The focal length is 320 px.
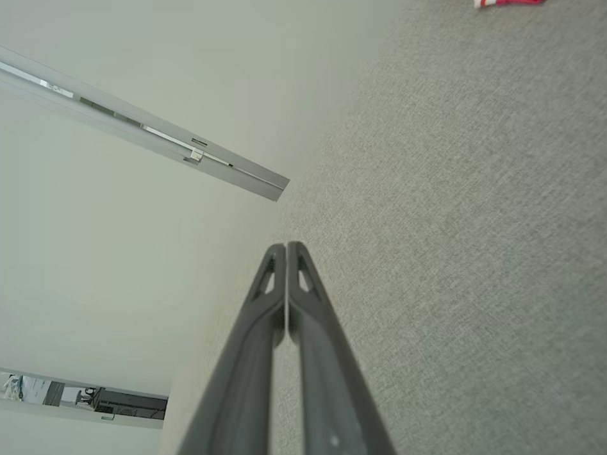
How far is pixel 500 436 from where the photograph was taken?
13.4cm

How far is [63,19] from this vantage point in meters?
0.536

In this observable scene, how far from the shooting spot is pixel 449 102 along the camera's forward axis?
0.721 feet

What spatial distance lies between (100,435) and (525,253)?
1.325m

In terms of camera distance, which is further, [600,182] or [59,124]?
[59,124]

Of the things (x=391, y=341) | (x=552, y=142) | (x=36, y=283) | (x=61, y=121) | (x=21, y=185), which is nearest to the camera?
(x=552, y=142)

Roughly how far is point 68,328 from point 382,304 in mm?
1132

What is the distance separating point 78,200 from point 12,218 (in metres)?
0.184

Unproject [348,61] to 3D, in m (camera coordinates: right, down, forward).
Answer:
(0.094, -0.347, 0.672)

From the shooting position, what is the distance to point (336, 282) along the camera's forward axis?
0.252 meters

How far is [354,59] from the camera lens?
67.0cm

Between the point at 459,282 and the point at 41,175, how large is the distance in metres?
0.874

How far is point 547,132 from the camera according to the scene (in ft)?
0.515

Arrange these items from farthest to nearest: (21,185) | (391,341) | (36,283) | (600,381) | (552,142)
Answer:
(36,283) > (21,185) > (391,341) > (552,142) > (600,381)

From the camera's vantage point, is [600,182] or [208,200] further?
[208,200]

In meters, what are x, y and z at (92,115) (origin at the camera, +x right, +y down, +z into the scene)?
(-0.450, -0.240, 0.634)

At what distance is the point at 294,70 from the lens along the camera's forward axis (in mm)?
662

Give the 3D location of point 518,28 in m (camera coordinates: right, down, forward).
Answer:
(0.127, -0.118, 0.193)

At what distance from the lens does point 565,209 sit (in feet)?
0.462

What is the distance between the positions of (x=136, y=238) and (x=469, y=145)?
0.833 metres

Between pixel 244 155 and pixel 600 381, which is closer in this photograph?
pixel 600 381

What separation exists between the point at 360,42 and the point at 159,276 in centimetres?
79.1

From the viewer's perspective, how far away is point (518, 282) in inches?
5.78
